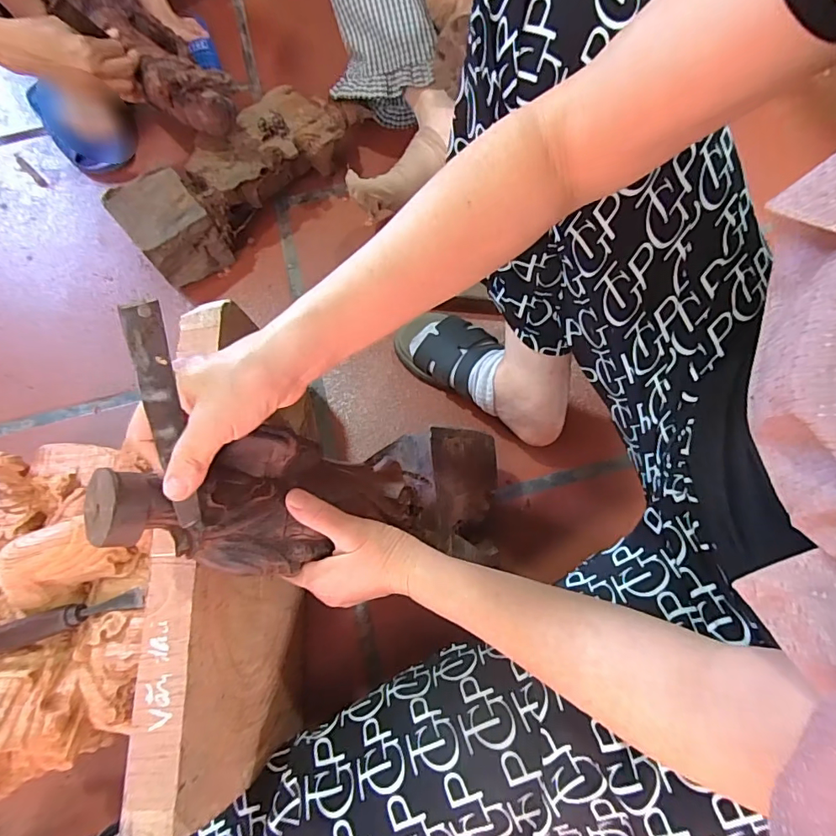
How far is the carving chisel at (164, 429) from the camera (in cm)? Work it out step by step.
Edges: (138, 303), (193, 526)
Physical size ≈ 13.7 cm
Size in pixels = √((193 - 138)² + (526 - 303)²) = 230 px
Focal length ≈ 480 px
Distance from the camera = focal length · physical size / size in pixels = 480 · 13.7 / 230 = 28.6 cm
